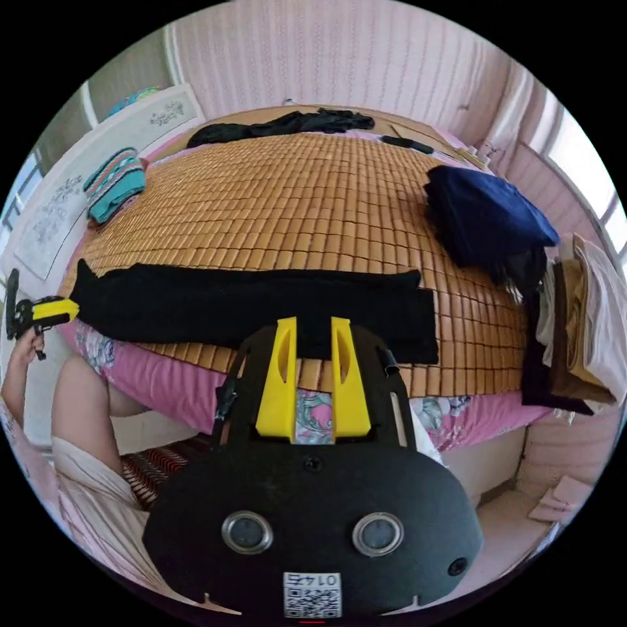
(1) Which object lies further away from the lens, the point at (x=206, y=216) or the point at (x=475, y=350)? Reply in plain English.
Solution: The point at (x=206, y=216) is the farther one.
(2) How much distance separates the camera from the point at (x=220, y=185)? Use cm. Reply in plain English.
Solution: About 31.9 cm.
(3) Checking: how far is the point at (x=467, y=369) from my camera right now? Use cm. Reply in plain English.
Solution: Roughly 18.4 cm from the viewpoint.
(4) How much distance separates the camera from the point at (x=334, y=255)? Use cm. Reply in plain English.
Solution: Close to 23.8 cm.
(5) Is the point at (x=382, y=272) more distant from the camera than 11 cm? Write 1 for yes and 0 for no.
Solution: 1
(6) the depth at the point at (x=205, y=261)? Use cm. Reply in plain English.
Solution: 24.2 cm from the camera.
